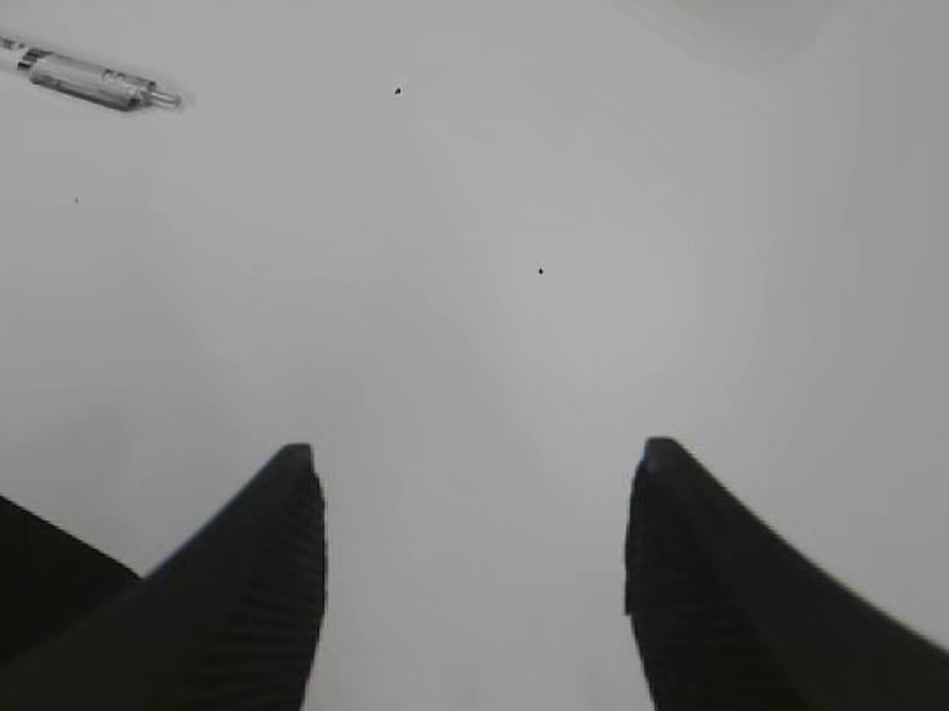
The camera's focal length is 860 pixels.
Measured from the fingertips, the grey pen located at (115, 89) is 31.1 centimetres away.
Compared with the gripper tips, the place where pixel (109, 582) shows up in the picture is lower.
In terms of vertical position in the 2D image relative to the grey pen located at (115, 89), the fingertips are further down.
